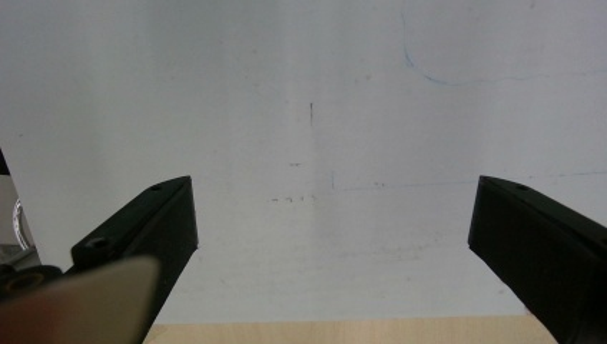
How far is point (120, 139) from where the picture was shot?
228mm

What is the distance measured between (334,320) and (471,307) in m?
0.118

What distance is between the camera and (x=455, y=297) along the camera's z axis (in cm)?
26.2

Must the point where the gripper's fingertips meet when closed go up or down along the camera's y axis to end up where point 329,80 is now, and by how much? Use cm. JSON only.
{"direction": "up", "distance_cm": 6.8}

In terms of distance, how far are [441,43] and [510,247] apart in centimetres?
16.6

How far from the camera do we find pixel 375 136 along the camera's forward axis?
8.81 inches

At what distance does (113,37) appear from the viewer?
8.18 inches

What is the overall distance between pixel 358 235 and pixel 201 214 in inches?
4.92

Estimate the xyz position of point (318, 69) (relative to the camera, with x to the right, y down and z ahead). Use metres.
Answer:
(0.011, -0.069, 0.211)

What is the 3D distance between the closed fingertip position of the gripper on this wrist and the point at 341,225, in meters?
0.138

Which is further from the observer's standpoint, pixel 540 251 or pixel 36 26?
pixel 36 26

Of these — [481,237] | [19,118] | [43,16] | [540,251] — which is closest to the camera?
[540,251]

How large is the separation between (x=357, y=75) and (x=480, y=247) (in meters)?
0.148

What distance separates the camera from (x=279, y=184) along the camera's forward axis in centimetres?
23.5

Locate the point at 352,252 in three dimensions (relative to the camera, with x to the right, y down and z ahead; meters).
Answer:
(0.040, 0.066, 0.251)

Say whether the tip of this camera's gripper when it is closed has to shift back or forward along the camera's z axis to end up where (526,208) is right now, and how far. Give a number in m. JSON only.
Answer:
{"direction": "back", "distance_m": 0.037}

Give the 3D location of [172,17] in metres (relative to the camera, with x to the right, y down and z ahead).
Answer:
(-0.086, -0.101, 0.203)

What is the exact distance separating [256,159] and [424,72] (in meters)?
0.132

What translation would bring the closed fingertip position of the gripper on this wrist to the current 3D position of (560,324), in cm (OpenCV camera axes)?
(4.7, 2.7, -4.5)

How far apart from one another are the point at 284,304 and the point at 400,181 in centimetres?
14.3

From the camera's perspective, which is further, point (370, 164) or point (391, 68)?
point (370, 164)

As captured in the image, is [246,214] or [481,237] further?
[246,214]

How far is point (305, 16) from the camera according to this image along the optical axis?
0.201 metres

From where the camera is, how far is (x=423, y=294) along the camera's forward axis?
0.261 metres

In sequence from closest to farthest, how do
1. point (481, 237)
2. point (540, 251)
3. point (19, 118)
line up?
point (540, 251) < point (481, 237) < point (19, 118)

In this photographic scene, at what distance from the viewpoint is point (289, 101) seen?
217 millimetres

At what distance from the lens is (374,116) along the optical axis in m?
0.219
